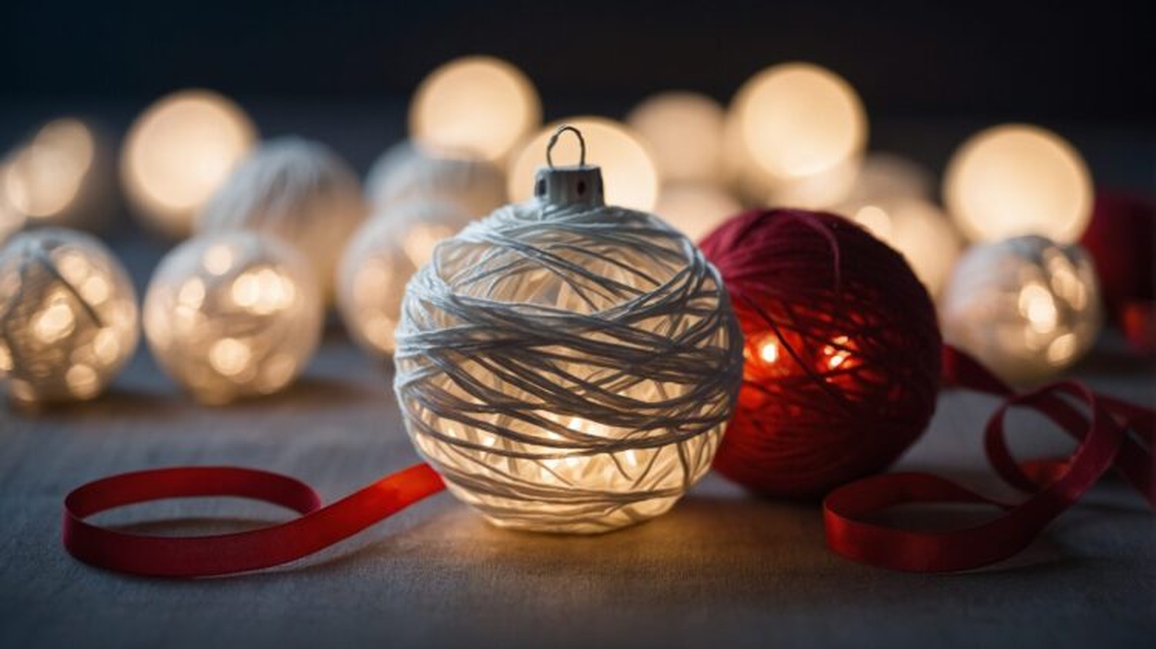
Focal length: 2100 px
<question>I'd like to know which is nearer the camera: the blurred white sphere in background at (292, 201) or the red yarn ball at (822, 352).
(A) the blurred white sphere in background (B) the red yarn ball</question>
<answer>B</answer>
<question>Are the camera and the red satin ribbon at (230, 544) separated by more than 80 cm?
(A) No (B) Yes</question>
<answer>A</answer>
<question>Work out whether the spot at pixel (350, 461) or the spot at pixel (458, 384) is the more distant one.
(A) the spot at pixel (458, 384) (B) the spot at pixel (350, 461)</question>
<answer>B</answer>
<question>Need depth of the white yarn-wrapped ornament at (567, 361) from the camera.
(A) 158.1 cm (B) 88.3 cm (C) 283.0 cm (D) 49.3 cm</question>
<answer>D</answer>
<question>Find the real distance, not the image one, between the red satin ribbon at (230, 544) and the white yarn-wrapped ornament at (567, 361).
(A) 4.5 cm (B) 14.5 cm (C) 6.6 cm (D) 9.8 cm</question>
<answer>D</answer>
<question>What's the z-distance of the spot at pixel (446, 295) from the camera?
(A) 82.7 cm (B) 50.8 cm (C) 31.1 cm</question>
<answer>B</answer>
<question>Estimate the distance from the camera to the spot at pixel (990, 552).
(A) 52.5 cm (B) 21.3 cm (C) 33.4 cm</question>
<answer>A</answer>
<question>Estimate the distance that separates the spot at pixel (458, 384) and the red yarn ball at (822, 352).
(A) 9.6 cm (B) 4.4 cm</question>
<answer>A</answer>
